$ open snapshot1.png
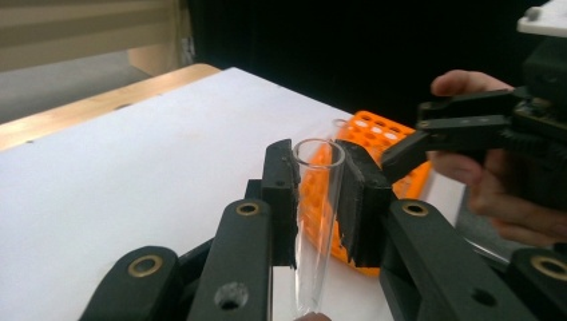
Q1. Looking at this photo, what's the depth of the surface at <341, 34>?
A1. 1.08 m or so.

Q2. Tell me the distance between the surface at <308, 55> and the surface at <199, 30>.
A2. approx 0.58 m

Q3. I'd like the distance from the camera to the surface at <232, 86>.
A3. The camera is 0.57 m from the surface at <232, 86>.

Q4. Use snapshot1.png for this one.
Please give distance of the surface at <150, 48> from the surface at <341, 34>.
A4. They're about 1.36 m apart.

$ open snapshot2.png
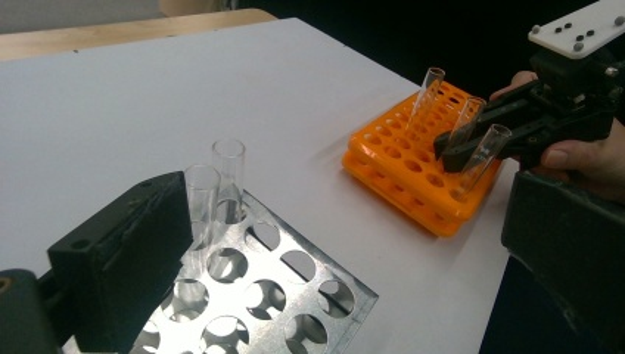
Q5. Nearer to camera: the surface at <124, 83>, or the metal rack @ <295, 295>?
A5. The closer one is the metal rack @ <295, 295>.

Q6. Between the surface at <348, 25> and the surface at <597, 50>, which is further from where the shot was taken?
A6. The surface at <348, 25> is further.

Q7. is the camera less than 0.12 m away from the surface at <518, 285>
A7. No.

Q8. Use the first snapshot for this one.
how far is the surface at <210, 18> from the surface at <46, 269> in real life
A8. Roughly 1.37 m in a straight line.

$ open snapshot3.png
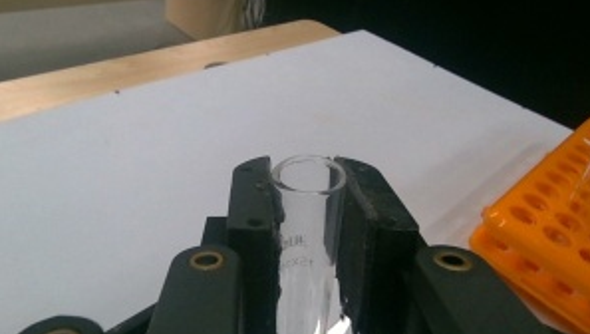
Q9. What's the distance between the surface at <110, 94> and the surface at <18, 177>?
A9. My estimate is 0.13 m.

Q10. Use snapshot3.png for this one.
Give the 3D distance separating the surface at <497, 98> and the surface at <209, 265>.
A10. Somewhere around 0.56 m.

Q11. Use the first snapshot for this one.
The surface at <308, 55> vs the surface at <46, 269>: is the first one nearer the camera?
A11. No.

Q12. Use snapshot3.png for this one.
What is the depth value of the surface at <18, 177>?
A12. Its depth is about 0.29 m.

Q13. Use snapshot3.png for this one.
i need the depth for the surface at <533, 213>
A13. Approximately 0.30 m.

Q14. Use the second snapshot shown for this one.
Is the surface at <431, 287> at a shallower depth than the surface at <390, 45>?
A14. Yes.

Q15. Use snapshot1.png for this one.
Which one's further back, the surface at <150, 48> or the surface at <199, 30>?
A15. The surface at <150, 48>.

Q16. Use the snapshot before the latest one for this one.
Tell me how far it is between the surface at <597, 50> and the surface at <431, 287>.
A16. Roughly 0.21 m in a straight line.

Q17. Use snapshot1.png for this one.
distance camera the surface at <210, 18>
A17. The depth is 1.37 m.

